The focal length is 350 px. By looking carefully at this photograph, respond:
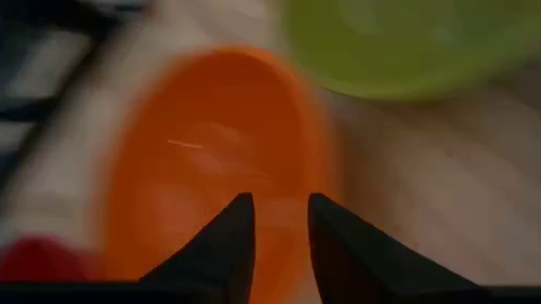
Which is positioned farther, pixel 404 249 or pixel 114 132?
pixel 114 132

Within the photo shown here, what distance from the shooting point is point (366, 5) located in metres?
0.304

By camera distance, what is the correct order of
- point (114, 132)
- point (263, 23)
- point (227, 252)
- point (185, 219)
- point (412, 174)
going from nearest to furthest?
point (227, 252), point (412, 174), point (185, 219), point (263, 23), point (114, 132)

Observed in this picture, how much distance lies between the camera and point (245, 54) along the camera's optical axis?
261mm

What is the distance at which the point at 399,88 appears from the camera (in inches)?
8.62

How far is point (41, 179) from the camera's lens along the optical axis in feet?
1.879

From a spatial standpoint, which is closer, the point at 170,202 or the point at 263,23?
the point at 170,202

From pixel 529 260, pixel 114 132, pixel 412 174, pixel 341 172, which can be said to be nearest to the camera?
pixel 529 260

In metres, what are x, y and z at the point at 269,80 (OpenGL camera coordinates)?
(-0.001, 0.054, -0.267)

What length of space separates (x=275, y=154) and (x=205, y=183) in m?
0.078

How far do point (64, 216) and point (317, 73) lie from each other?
1.491 feet

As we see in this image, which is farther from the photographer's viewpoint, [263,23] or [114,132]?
[114,132]

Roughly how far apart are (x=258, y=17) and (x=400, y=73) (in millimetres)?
195

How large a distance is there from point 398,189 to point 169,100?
0.214 meters

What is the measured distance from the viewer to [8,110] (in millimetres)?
521

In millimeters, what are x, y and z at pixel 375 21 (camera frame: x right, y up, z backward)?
(89, 111, -301)

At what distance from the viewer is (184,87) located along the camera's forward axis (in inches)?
12.49

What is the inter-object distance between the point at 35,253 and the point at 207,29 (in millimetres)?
317

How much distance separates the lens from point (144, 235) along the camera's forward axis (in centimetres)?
32.9

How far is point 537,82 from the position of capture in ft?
0.796

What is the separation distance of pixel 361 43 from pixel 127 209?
26.0cm

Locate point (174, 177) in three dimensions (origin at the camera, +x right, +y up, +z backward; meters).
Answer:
(-0.095, -0.026, -0.341)

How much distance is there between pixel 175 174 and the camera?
13.42 inches
